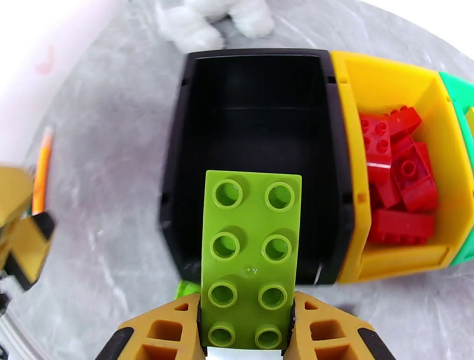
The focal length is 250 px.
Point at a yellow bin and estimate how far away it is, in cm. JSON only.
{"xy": [375, 85], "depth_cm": 19.3}
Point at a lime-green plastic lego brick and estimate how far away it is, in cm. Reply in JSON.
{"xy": [252, 209], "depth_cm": 7.8}
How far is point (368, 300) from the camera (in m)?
0.187
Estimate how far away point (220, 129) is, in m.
0.247
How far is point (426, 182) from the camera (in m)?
0.160
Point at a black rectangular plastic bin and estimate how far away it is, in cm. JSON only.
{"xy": [259, 110], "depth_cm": 24.9}
